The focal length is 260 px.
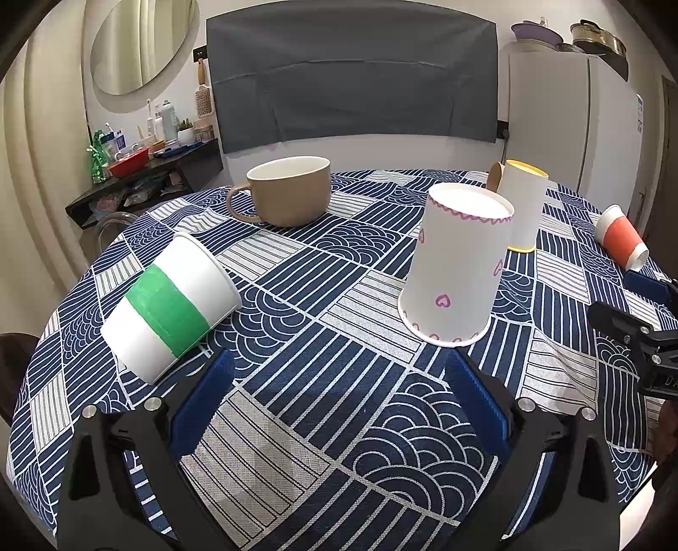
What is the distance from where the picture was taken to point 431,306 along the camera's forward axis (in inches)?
6.13

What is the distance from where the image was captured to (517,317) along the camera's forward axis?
6.84 inches

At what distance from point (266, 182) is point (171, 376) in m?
0.202

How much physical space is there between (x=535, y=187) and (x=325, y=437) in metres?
0.292

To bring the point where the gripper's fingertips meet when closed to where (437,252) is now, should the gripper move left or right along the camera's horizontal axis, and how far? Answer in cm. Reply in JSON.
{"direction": "right", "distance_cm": 5.6}

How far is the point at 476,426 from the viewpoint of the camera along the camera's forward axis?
0.240ft

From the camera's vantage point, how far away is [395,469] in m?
0.103

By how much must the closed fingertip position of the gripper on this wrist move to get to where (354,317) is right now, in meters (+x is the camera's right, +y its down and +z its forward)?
(0.012, -0.004, 0.059)

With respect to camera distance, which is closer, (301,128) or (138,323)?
(138,323)

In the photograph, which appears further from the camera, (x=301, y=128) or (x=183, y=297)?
(x=301, y=128)

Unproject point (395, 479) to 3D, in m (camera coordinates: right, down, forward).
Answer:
(0.029, 0.101, 0.098)

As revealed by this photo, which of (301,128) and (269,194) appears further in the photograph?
(301,128)

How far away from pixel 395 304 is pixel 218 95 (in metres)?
1.029

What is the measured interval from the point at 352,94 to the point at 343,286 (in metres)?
0.895

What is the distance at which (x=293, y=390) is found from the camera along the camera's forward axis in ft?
0.472

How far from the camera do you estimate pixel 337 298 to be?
206mm

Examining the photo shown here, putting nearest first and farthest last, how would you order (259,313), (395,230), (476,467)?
(476,467), (259,313), (395,230)

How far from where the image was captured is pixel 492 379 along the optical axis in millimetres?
77

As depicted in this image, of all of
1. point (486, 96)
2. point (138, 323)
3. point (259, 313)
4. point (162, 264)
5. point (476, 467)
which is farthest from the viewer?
point (486, 96)

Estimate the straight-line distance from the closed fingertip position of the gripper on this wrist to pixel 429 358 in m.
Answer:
0.068

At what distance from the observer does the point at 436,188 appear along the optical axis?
0.472ft

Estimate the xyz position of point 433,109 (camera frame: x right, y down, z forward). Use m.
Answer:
(0.382, -0.663, 0.837)

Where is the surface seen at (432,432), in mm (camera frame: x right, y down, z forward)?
(51, 85, 117)

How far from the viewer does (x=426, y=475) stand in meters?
0.097

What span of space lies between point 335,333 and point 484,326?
10.8 cm

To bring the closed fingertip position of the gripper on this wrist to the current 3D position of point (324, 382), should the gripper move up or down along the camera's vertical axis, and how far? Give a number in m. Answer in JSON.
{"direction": "down", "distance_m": 0.030}

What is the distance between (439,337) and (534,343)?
0.266 feet
